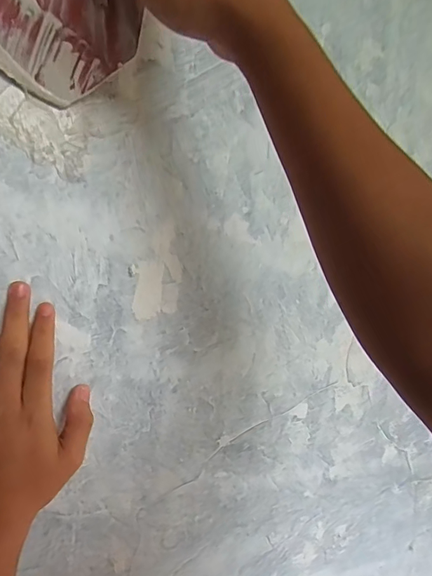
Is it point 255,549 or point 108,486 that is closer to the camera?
point 108,486

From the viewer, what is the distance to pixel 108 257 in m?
0.352

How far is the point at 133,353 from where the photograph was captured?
36.5cm

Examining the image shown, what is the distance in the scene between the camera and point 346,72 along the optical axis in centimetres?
45.1

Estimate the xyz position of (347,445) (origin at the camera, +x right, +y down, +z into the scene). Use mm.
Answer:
(158, 191, 491)

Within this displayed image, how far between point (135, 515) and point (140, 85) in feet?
1.193

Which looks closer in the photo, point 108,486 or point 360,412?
point 108,486

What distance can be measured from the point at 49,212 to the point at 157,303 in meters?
0.109

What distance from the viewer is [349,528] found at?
1.658 ft

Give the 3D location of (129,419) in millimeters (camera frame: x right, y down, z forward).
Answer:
(-76, 117, 366)

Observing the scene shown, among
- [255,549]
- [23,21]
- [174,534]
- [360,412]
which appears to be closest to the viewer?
[23,21]

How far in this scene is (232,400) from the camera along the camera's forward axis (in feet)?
1.358

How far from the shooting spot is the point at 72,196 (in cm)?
33.8

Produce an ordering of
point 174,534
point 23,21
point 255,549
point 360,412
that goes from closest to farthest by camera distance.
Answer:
point 23,21 < point 174,534 < point 255,549 < point 360,412

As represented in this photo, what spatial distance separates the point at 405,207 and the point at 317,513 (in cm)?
40.3

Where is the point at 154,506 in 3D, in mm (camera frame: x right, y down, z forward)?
(-57, 205, 379)

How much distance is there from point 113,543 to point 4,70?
37.7 centimetres

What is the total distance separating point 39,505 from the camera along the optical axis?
297mm

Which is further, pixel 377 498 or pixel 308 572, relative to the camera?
pixel 377 498

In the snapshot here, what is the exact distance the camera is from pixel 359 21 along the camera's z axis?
0.451 meters

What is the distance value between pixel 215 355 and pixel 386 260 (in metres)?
0.213

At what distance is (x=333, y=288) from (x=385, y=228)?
0.172ft

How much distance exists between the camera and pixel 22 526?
28.3 centimetres
